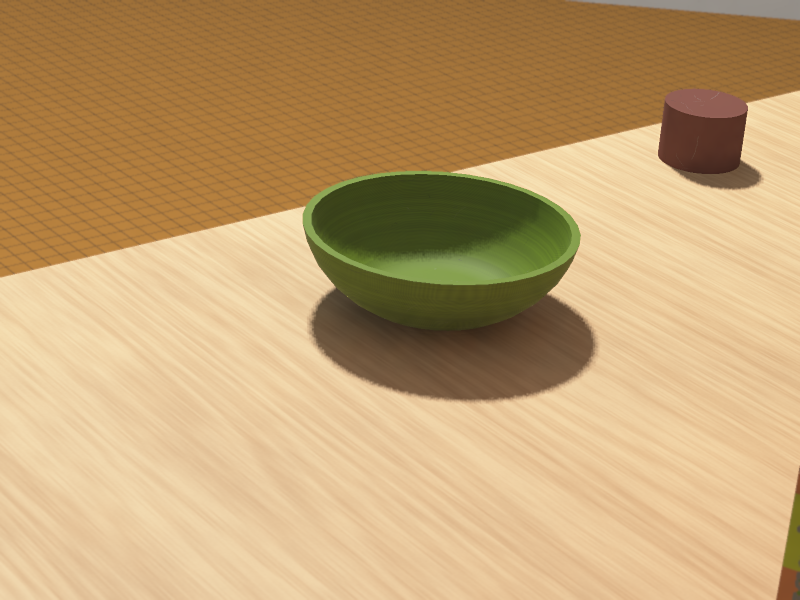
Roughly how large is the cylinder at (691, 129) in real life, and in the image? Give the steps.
True size ≈ 3.4 cm
Edges: (661, 125), (743, 137)
Size in pixels = √((743 − 661)² + (137 − 125)²) = 83 px
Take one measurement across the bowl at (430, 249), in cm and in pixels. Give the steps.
True size ≈ 8.8 cm
Edges: (307, 241), (572, 260)
Size in pixels = √((572 − 307)² + (260 − 241)²) = 266 px
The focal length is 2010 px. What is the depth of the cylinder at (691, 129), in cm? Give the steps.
Depth = focal length × true size ÷ size in pixels = 2010 × 3.4 ÷ 83 = 82.3 cm
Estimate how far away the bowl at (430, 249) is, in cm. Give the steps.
Depth = focal length × true size ÷ size in pixels = 2010 × 8.8 ÷ 266 = 66.5 cm
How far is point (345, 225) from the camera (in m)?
0.707
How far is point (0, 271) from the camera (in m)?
2.466
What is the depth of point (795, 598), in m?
0.440
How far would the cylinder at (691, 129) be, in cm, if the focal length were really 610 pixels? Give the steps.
Depth = focal length × true size ÷ size in pixels = 610 × 3.4 ÷ 83 = 25.0 cm
